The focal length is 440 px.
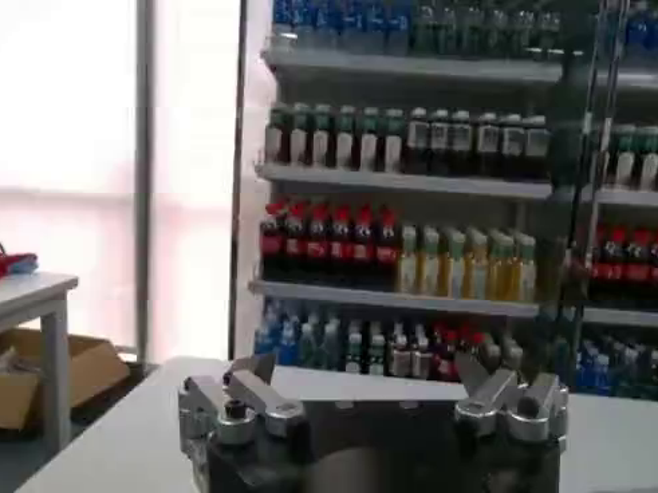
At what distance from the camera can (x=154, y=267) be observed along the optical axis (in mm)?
2088

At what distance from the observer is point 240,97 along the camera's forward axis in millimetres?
1196

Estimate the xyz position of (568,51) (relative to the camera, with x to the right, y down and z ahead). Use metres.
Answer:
(0.704, -0.571, 1.274)

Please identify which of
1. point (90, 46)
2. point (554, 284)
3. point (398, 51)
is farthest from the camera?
point (90, 46)

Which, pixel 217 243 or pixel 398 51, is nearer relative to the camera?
pixel 398 51

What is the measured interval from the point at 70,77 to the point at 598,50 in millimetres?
2064

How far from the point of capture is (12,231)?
7.011 ft

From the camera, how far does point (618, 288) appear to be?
1.334m

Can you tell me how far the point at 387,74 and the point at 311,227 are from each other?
0.528 m

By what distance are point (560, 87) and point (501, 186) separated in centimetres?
34.1

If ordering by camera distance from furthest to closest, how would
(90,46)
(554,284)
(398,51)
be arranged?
(90,46) → (398,51) → (554,284)

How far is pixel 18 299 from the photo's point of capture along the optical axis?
0.878 metres

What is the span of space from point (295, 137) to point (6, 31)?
62.81 inches

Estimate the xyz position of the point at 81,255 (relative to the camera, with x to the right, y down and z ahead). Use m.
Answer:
(-1.176, 0.042, 2.124)

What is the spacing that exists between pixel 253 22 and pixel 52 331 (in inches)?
37.77

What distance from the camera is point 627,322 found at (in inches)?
50.98

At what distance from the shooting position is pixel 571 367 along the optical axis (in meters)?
1.231

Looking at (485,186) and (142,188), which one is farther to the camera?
(142,188)

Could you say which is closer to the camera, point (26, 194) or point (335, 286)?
point (335, 286)

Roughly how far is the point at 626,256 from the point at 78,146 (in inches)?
87.89

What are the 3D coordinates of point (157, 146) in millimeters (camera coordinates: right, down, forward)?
(-768, -447, 2008)

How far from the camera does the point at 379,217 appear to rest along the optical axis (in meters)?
1.437

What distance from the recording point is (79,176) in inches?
81.40
